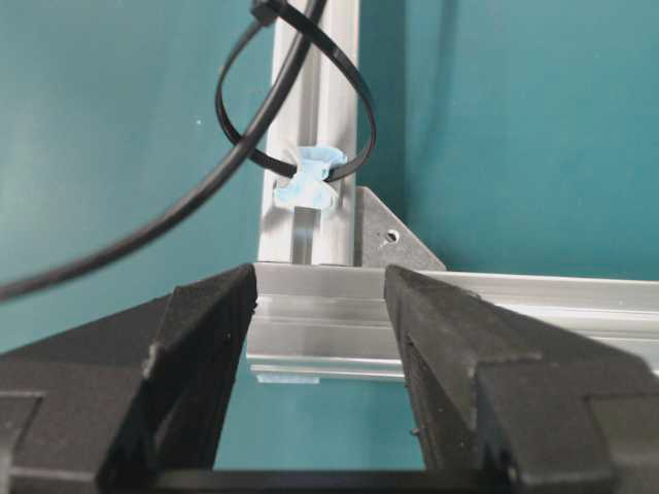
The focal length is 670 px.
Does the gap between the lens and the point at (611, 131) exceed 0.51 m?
no
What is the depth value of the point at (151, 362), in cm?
about 7.9 cm
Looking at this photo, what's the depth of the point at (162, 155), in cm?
about 24.7 cm
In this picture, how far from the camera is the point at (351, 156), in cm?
about 21.9 cm
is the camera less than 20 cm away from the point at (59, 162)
no
